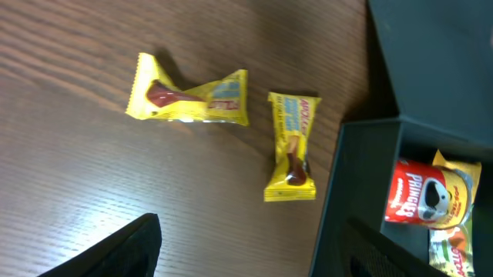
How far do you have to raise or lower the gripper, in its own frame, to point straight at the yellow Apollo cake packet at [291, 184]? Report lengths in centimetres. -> Down by 6.8 cm.
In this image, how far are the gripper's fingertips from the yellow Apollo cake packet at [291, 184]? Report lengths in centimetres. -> 14.3 cm.
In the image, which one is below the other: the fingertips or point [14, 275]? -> Point [14, 275].
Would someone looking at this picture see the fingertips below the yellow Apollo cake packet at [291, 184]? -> Yes.
